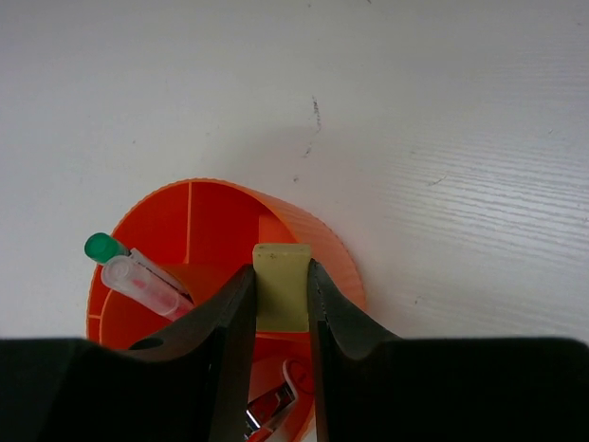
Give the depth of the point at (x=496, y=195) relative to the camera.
Around 21.6 cm.

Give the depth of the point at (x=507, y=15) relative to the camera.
Around 22.3 cm.

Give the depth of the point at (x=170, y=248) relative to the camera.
Around 22.4 cm.

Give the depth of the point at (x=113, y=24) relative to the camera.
Around 38.1 cm.

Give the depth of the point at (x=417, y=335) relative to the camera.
Around 22.7 cm.

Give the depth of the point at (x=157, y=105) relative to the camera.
Around 34.1 cm.

